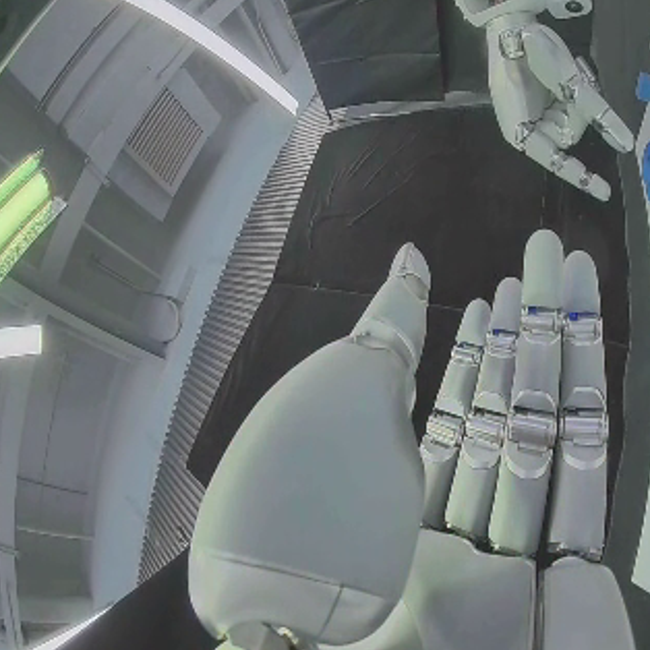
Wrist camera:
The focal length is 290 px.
(1) In terms of depth, which comes first from the camera: the spot at pixel (158, 501) or the spot at pixel (154, 272)?
Solution: The spot at pixel (158, 501)
(2) is the spot at pixel (218, 280) further away than 90 centimetres from cam
Yes or no?
Solution: Yes
(3) How far back is the spot at pixel (375, 121) relative to the spot at pixel (444, 311), as seen by the camera? A rough figure will do. Say it as you would aloud.
Solution: Forty-eight centimetres
